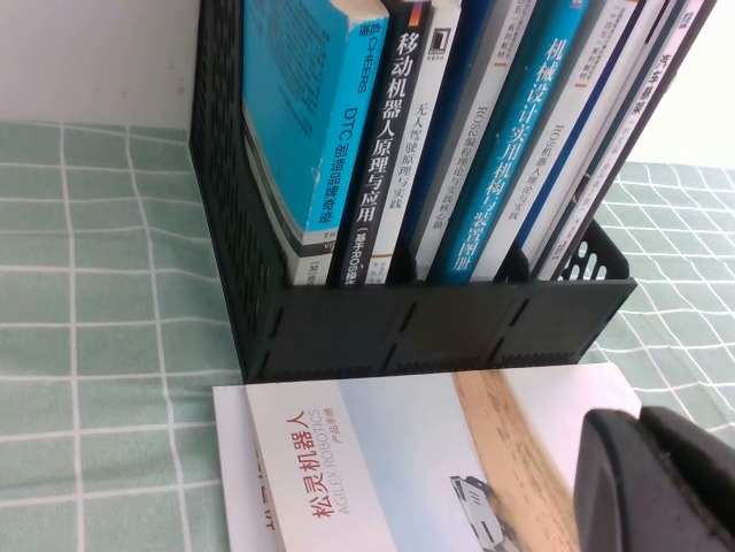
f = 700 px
Need the farther of point [355, 202] and point [640, 234] from the camera. Reply in plain English. Point [640, 234], by depth.
Need the farther of point [273, 207] and point [412, 69] from the camera. Reply in plain English. Point [273, 207], by depth.
Need the farther of point [652, 235] and point [125, 498] from the camera. Reply in plain English. Point [652, 235], by depth.
What is the depth value of point [562, 136]? Reply in plain English. 37.5 cm.
distance point [125, 498] and point [273, 207]
Reply in plain English. Somewhere around 17.2 cm.
Please give distance of point [652, 235] from point [640, 234]. Reply in plain English. Around 1.7 cm, point to point.
Straight-line distance, point [355, 202] to point [412, 69]? Reply in plain English. 7.4 cm or so.
